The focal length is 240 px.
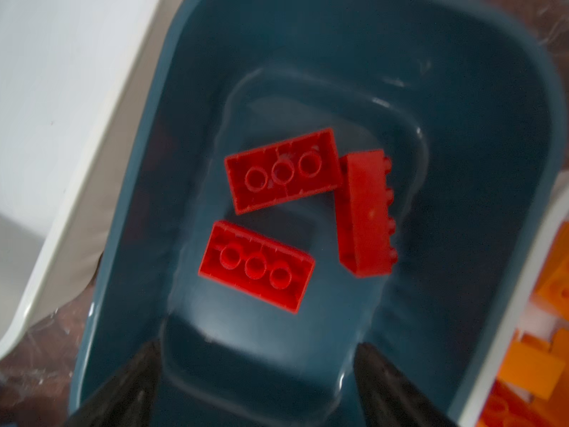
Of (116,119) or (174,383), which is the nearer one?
(116,119)

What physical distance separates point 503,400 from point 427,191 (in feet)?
0.43

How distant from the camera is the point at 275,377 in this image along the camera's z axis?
0.17 metres

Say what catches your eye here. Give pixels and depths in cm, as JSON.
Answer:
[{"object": "teal tub", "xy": [476, 110], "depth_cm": 12.4}]

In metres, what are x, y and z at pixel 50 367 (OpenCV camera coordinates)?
(-0.180, 0.111, 0.162)

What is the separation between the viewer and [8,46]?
0.14m

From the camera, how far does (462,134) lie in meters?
0.13

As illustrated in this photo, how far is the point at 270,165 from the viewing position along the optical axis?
0.14 meters

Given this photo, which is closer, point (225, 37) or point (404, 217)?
point (225, 37)

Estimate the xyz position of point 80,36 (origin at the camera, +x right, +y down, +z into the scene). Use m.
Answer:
(-0.138, -0.113, 0.147)

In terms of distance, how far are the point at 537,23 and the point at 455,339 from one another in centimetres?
18.9

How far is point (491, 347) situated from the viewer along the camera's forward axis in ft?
0.36

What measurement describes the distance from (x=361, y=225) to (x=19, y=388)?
277 millimetres

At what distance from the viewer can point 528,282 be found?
4.31 inches

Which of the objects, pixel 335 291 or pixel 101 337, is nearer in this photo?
pixel 101 337

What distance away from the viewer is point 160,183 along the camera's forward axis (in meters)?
0.12

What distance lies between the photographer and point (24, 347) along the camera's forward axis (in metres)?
0.16

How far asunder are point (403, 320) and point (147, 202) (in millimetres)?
150
